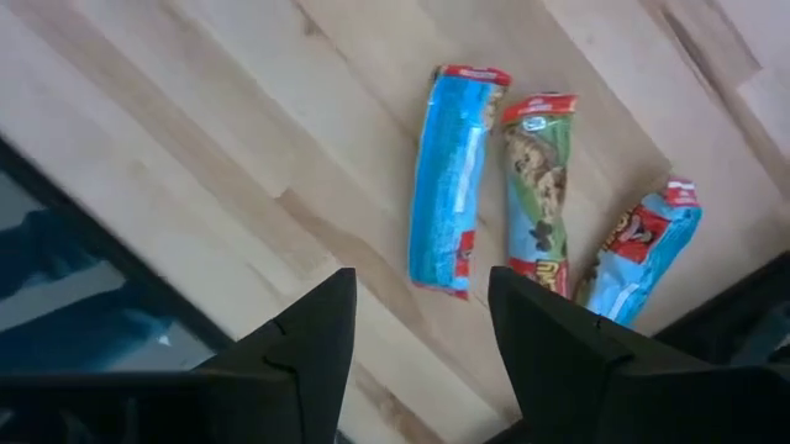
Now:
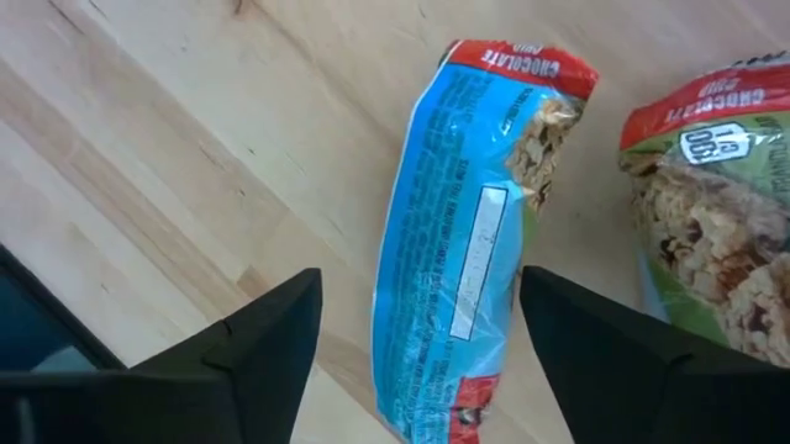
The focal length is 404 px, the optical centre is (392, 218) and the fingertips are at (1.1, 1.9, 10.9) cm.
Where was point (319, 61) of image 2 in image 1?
[356, 68]
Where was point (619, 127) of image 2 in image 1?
[500, 115]
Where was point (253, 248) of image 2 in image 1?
[294, 176]
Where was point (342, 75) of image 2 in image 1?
[369, 77]
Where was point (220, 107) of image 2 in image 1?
[286, 86]
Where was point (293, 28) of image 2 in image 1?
[343, 48]
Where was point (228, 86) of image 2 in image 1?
[295, 75]
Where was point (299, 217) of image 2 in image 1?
[331, 156]
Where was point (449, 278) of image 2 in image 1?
[456, 172]
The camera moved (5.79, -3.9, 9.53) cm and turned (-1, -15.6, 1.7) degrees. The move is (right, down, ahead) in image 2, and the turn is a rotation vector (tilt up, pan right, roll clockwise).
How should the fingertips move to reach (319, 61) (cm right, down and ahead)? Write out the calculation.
Match in image 1: (356, 68)
Lens distortion: small
With the camera's turn undone = (356, 68) rotated by (1, 15.6, -1.7) degrees = (462, 58)
Shift in x = 462 - 319 = 143 px
Pixels from centre = 462 - 392 = 70 px
Depth = (focal length · move right - pixels from centre · move ahead) / shift = (404 · 5.79 - 70 · 9.53) / 143 = (2339.16 - 667.1) / 143 = 1672.06 / 143 = 11.7 cm
Right of the camera = (x - centre x) · depth / focal length = (319 - 392) · 11.7 / 404 = -2.1 cm
Down from the camera = (y - centre y) · depth / focal length = (61 - 218) · 11.7 / 404 = -4.5 cm
Offset = (right, down, depth) - fingertips = (-2.1, -4.5, 11.7) - (1.1, 1.9, 10.9) = (-3.2, -6.4, 0.8) cm
Between the fingers? no
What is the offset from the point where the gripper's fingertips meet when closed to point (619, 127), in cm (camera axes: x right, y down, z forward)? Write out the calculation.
Match in image 1: (500, 115)
Lens distortion: small
With the camera's turn undone = (500, 115) rotated by (1, 15.6, -1.7) degrees = (628, 89)
Shift in y = 89 - 127 = -38 px
Pixels from centre = 89 - 218 = -129 px
Depth = (focal length · move down - pixels from centre · move ahead) / shift = (404 · (-3.9) - (-129) · 9.53) / (-38) = (-1575.6 - (-1229.37)) / (-38) = -346.23 / (-38) = 9.1 cm
Right of the camera = (x - centre x) · depth / focal length = (619 - 392) · 9.1 / 404 = 5.1 cm
Down from the camera = (y - centre y) · depth / focal length = (127 - 218) · 9.1 / 404 = -2.0 cm
Offset = (right, down, depth) - fingertips = (5.1, -2.0, 9.1) - (1.1, 1.9, 10.9) = (4.0, -3.9, -1.8) cm
Between the fingers? no
